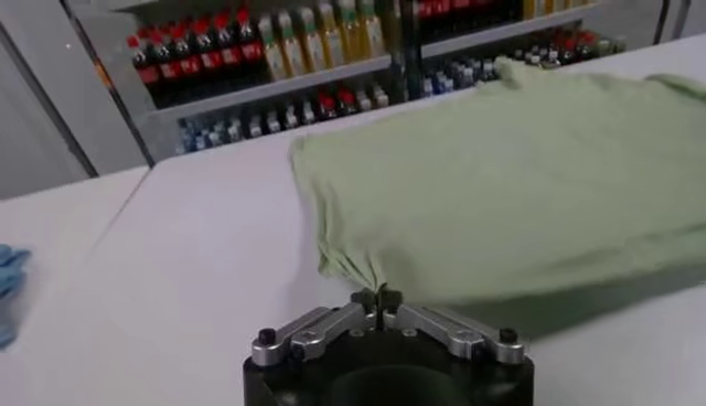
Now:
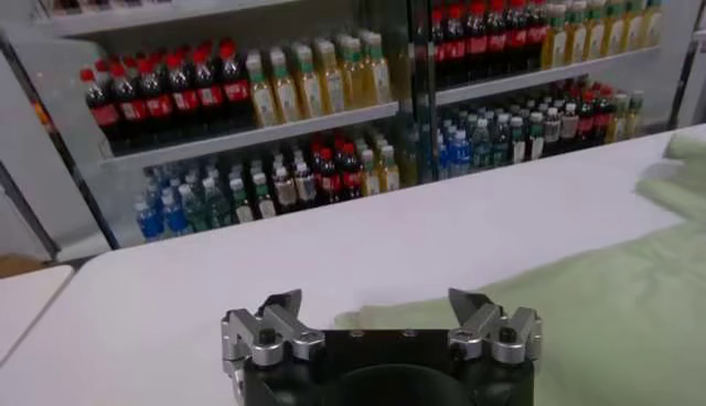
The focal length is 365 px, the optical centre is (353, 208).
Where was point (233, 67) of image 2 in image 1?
[248, 30]
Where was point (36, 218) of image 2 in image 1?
[94, 170]
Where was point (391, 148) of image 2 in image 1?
[386, 97]
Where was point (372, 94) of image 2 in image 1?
[367, 49]
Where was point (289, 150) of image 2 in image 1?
[300, 102]
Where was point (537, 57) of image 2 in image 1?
[520, 8]
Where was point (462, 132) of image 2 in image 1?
[450, 81]
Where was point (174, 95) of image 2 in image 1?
[202, 56]
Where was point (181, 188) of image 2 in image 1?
[211, 135]
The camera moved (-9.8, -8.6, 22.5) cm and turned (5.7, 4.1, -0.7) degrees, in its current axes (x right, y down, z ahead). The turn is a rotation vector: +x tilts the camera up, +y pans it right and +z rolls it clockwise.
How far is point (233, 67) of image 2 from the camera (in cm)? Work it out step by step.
Same point in image 1: (248, 30)
Lens distortion: small
With the camera's turn undone = (248, 30) rotated by (-5.7, -4.1, 0.7) degrees = (226, 68)
Shift in x = 226 - 233 = -7 px, too small to triangulate
Depth by eye ~ 103.3 cm
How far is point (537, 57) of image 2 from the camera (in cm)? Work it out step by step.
Same point in image 1: (520, 8)
Lens distortion: small
With the camera's turn undone = (520, 8) rotated by (-5.7, -4.1, 0.7) degrees = (485, 59)
Shift in x = 485 - 537 = -52 px
Pixels from centre = 485 - 353 = 132 px
Depth = (focal length * move right - pixels from centre * move ahead) / shift = (365 * (-9.8) - 132 * 22.5) / (-52) = (-3577 - 2970) / (-52) = -6547 / (-52) = 125.9 cm
